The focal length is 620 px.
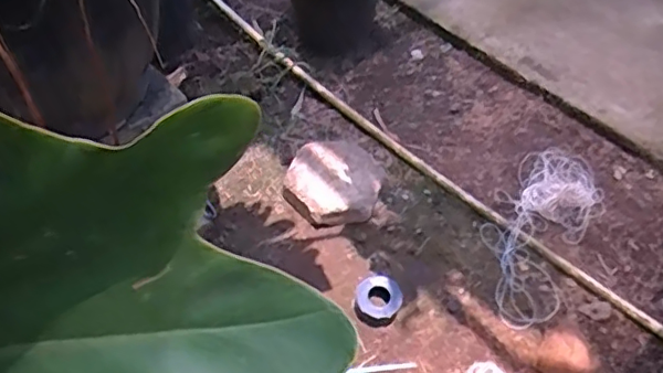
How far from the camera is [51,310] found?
189mm

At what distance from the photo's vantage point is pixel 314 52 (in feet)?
5.432

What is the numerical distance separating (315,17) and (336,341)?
1.478 m

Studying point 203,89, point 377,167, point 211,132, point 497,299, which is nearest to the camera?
point 211,132

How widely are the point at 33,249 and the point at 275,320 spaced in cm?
7.2

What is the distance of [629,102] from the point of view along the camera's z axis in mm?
1574

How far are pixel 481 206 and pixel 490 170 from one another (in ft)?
0.474

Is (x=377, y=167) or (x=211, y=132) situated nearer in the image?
(x=211, y=132)

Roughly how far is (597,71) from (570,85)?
0.337ft

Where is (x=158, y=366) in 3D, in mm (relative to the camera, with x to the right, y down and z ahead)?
(-52, 55, 189)

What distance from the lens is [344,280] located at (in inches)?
49.47

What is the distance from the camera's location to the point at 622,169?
1.484m

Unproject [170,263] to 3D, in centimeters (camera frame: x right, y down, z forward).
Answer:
(-4.7, 2.2, 18.2)

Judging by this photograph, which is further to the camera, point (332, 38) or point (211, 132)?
point (332, 38)

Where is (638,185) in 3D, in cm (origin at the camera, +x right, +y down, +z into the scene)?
(71.7, -0.1, 146.0)

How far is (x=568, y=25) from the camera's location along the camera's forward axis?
5.813ft

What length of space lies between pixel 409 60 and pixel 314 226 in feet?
2.056

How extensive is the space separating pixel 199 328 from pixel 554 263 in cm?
121.4

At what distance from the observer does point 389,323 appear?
118.8 centimetres

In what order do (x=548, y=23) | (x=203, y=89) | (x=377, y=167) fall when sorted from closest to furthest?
(x=377, y=167), (x=203, y=89), (x=548, y=23)

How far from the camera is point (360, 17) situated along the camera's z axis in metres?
1.644

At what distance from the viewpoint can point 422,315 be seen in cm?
121.2
